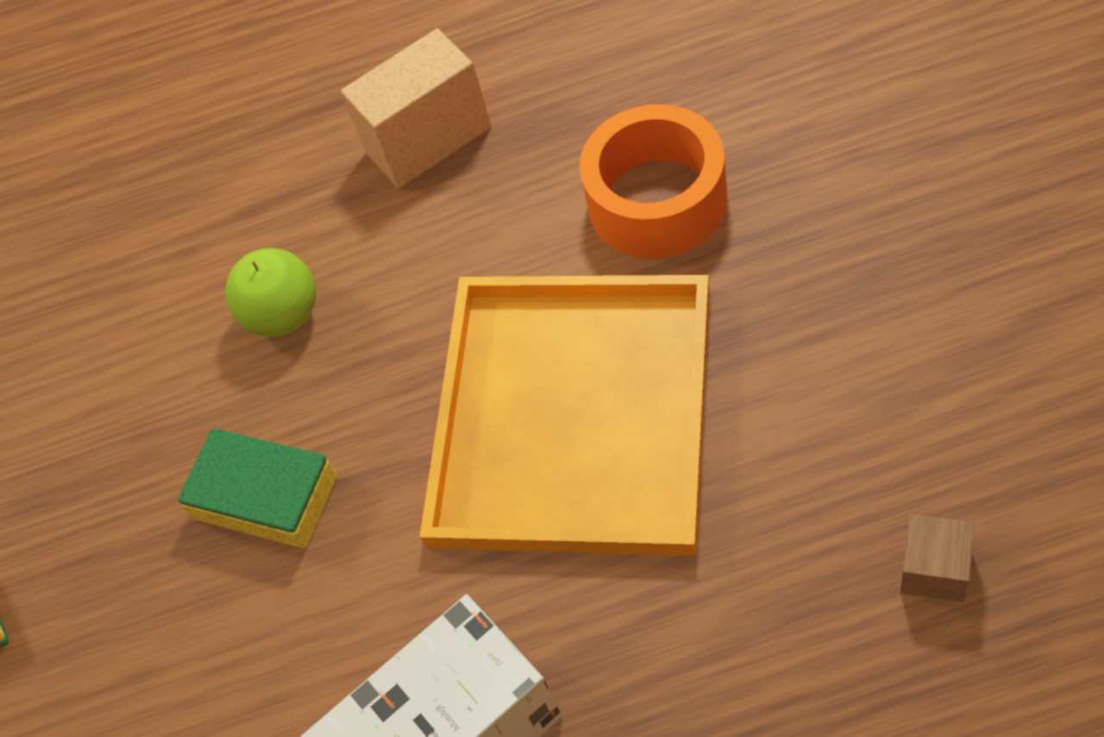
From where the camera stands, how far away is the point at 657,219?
100.6cm

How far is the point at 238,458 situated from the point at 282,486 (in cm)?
4.1

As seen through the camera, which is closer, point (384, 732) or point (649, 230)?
point (384, 732)

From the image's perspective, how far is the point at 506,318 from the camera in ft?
3.40

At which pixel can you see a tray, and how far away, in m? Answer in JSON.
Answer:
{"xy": [571, 416], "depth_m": 0.987}

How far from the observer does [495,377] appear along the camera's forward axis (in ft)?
3.32

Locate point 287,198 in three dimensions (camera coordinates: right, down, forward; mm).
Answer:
(-206, -132, 1130)

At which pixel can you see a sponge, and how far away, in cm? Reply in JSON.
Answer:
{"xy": [258, 487], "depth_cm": 96.4}

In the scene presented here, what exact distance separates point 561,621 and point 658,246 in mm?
283

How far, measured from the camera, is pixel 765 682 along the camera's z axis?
87.5 cm

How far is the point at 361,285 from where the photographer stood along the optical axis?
1076mm

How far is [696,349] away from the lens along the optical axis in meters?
0.98

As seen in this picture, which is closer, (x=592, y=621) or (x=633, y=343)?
(x=592, y=621)

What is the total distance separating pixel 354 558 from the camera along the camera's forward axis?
3.153 feet

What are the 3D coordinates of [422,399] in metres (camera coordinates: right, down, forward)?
(-0.091, 0.022, 1.016)

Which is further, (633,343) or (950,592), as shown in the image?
(633,343)

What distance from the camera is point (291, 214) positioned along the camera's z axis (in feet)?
3.68

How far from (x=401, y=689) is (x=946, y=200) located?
518 mm

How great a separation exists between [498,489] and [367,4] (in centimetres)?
48.2
